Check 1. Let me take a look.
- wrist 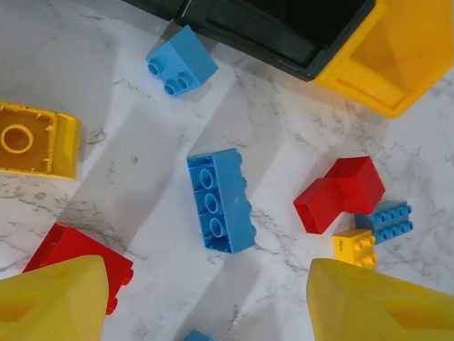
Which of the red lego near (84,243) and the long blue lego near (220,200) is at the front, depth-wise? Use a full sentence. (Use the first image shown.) Comparing the red lego near (84,243) and the long blue lego near (220,200), the smaller distance from the camera belongs to the red lego.
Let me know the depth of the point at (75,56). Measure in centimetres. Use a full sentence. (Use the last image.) The depth at the point at (75,56) is 19.3 cm.
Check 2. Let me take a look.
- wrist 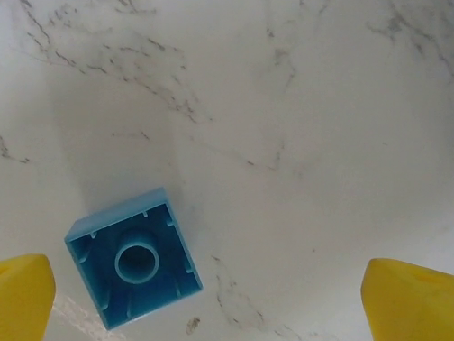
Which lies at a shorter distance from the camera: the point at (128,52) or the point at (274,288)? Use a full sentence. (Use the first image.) Of the point at (274,288) and the point at (128,52), the one nearer the lens is the point at (128,52).
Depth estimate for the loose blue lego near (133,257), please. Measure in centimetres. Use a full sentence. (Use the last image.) The depth of the loose blue lego near (133,257) is 11.0 cm.
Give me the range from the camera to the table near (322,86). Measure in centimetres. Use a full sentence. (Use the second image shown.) The range from the camera to the table near (322,86) is 13.4 cm.
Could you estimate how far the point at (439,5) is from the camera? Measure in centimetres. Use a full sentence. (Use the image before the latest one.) The distance from the camera to the point at (439,5) comes out to 33.2 cm.
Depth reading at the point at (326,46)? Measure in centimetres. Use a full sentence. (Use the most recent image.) The range from the camera to the point at (326,46) is 13.2 cm.
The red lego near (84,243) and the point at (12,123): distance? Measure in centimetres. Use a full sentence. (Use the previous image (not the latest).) The direct distance between the red lego near (84,243) and the point at (12,123) works out to 6.6 cm.
